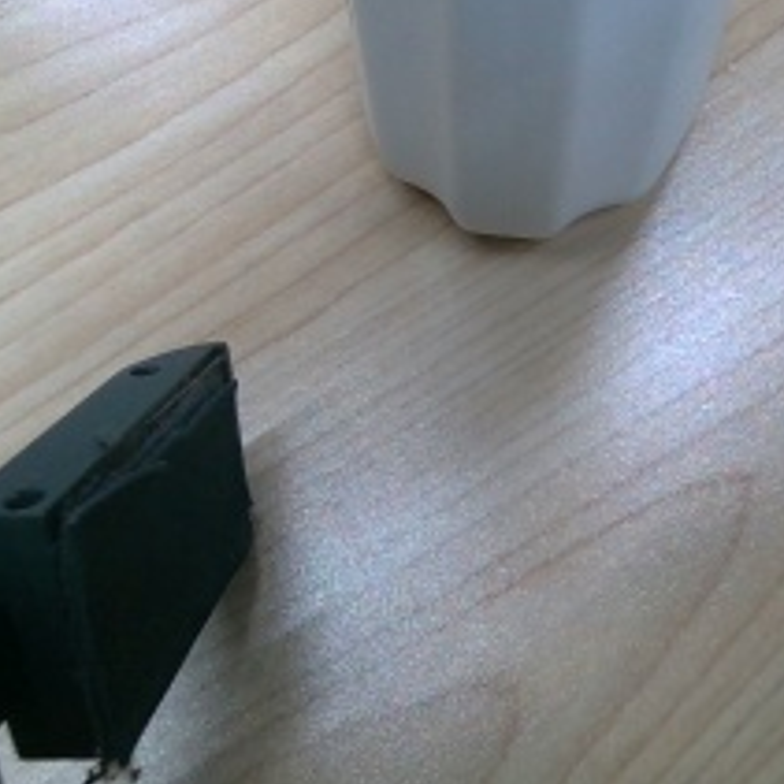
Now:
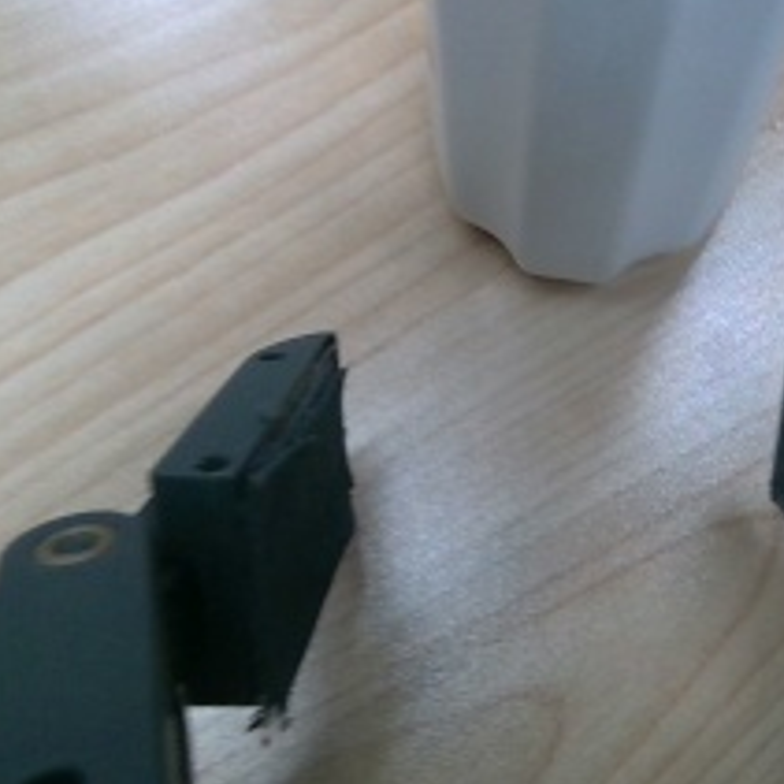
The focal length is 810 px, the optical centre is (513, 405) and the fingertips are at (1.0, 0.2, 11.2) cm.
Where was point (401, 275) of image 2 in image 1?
[332, 240]
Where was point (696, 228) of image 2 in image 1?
[645, 181]
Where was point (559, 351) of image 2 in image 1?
[504, 312]
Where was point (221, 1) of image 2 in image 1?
out of view
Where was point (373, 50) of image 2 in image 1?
[299, 6]
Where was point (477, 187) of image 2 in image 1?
[408, 156]
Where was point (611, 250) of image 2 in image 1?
[554, 210]
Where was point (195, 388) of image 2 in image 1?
[107, 370]
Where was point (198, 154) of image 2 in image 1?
[110, 122]
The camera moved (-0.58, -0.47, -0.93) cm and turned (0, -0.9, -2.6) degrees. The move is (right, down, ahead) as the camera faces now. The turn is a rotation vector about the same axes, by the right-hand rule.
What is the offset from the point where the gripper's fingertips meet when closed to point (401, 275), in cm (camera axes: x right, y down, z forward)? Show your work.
Match in image 1: (332, 240)
Lens distortion: small
Without the rotation = (332, 240) rotated by (0, 0.9, 2.6) degrees = (353, 233)
Disparity in x = 353 − 401 = -48 px
Pixels from centre = 353 − 513 = -160 px
Depth = (focal length × move right − pixels from centre × move ahead) ÷ disparity = (810 × (-0.58) − (-160) × (-0.93)) ÷ (-48) = (-469.8 − 148.8) ÷ (-48) = -618.6 ÷ (-48) = 12.9 cm
Right of the camera = (x − centre x) × depth ÷ focal length = (401 − 513) × 12.9 ÷ 810 = -1.8 cm
Down from the camera = (y − centre y) × depth ÷ focal length = (275 − 405) × 12.9 ÷ 810 = -2.1 cm
Offset = (right, down, depth) − fingertips = (-1.8, -2.1, 12.9) − (1.0, 0.2, 11.2) = (-2.8, -2.3, 1.7) cm
Between the fingers? no
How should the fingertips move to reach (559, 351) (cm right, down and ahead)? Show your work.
Match in image 1: (504, 312)
Lens distortion: small
Without the rotation = (504, 312) rotated by (0, 0.9, 2.6) degrees = (521, 312)
Disparity in y = 312 − 351 = -39 px
Pixels from centre = 312 − 405 = -93 px
Depth = (focal length × move down − pixels from centre × move ahead) ÷ disparity = (810 × (-0.47) − (-93) × (-0.93)) ÷ (-39) = (-380.7 − 86.49) ÷ (-39) = -467.19 ÷ (-39) = 12.0 cm
Right of the camera = (x − centre x) × depth ÷ focal length = (559 − 513) × 12.0 ÷ 810 = 0.7 cm
Down from the camera = (y − centre y) × depth ÷ focal length = (351 − 405) × 12.0 ÷ 810 = -0.8 cm
Offset = (right, down, depth) − fingertips = (0.7, -0.8, 12.0) − (1.0, 0.2, 11.2) = (-0.3, -1.0, 0.8) cm
Between the fingers? maybe
